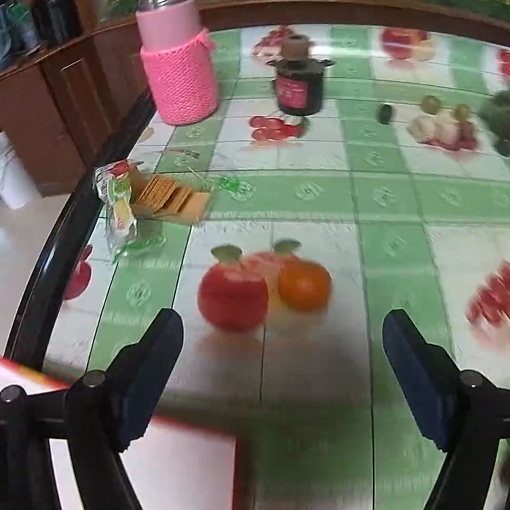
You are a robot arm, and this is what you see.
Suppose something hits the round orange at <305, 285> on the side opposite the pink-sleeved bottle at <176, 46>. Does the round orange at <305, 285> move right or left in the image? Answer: left
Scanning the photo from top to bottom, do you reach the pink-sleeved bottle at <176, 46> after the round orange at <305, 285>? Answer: no
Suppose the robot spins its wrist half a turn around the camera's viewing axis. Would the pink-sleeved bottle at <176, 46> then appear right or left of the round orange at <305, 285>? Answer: right
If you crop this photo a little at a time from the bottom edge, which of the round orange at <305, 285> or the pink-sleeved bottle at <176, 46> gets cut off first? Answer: the round orange
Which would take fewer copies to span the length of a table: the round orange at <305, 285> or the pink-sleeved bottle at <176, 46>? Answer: the pink-sleeved bottle
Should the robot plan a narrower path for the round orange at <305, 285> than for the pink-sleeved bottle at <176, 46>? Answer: yes
